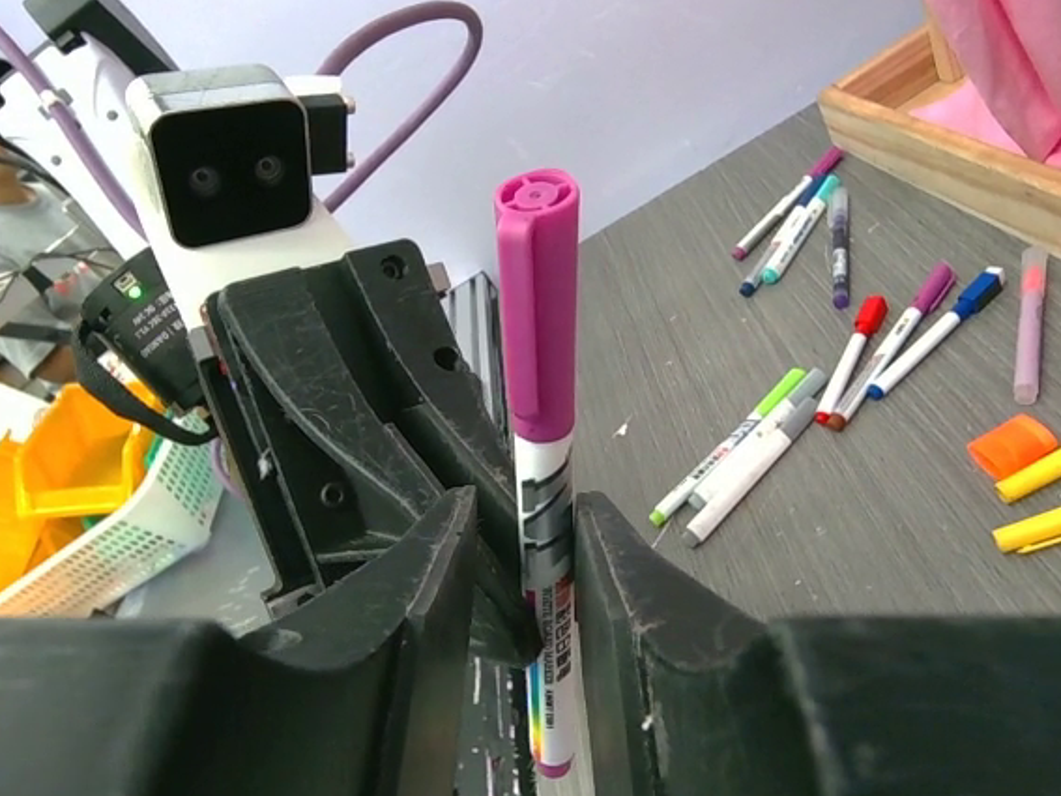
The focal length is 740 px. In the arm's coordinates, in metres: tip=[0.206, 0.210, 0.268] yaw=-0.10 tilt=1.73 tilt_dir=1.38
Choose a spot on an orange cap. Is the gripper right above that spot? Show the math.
Orange cap: pixel (1017, 444)
Spot straight below the gripper: below the image
Error right in the image ≈ 0.148 m
Error up in the image ≈ 0.169 m
Image right, in the arm's axes = (cos(yaw), sin(yaw)) = (cos(-0.10), sin(-0.10)) = (0.995, -0.100)
Image up, in the arm's axes = (-sin(yaw), cos(yaw)) = (0.100, 0.995)
Move = error right × image right + error up × image up = 0.148 × (0.995, -0.100) + 0.169 × (0.100, 0.995) = (0.164, 0.153) m
New position = tip + move = (0.206, 0.210) + (0.164, 0.153) = (0.370, 0.363) m
Distance to move = √(0.164² + 0.153²) = 0.224 m
Lined up (within 0.02 m)? 0.224 ≥ 0.02, so no
